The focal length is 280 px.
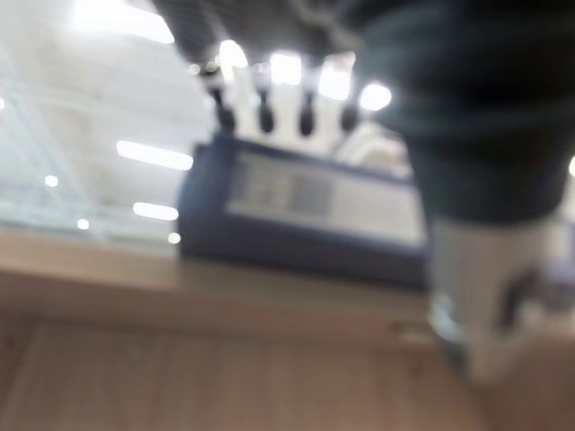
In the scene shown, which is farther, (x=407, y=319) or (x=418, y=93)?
(x=407, y=319)

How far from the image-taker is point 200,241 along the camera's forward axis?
0.155m

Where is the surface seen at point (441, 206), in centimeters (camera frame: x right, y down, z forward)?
(3.9, -0.6, 7.4)

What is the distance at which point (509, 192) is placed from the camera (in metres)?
0.064

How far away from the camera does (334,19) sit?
6.3cm

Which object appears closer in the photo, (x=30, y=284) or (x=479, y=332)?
(x=479, y=332)

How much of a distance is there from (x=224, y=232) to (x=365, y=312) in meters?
0.101

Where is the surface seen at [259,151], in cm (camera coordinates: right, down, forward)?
(-2.0, -4.5, 15.9)

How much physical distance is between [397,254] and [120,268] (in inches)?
6.07

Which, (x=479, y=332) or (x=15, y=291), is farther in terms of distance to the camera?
(x=15, y=291)

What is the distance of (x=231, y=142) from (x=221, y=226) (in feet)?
0.160

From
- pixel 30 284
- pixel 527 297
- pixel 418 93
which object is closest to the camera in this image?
pixel 418 93

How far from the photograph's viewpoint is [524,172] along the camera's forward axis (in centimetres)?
6.0

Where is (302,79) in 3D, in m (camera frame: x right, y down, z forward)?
(0.004, -0.074, 0.137)

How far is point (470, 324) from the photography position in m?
0.101

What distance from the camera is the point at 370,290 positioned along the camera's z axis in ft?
0.606

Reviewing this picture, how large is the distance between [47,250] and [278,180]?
0.429ft

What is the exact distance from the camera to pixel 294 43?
3.62 inches

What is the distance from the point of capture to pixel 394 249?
0.154m

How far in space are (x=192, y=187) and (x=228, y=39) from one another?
0.067 m

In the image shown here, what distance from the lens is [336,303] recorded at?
175 mm

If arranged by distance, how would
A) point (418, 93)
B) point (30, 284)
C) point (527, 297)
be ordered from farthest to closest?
point (30, 284) > point (527, 297) > point (418, 93)

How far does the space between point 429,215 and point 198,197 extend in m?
0.102
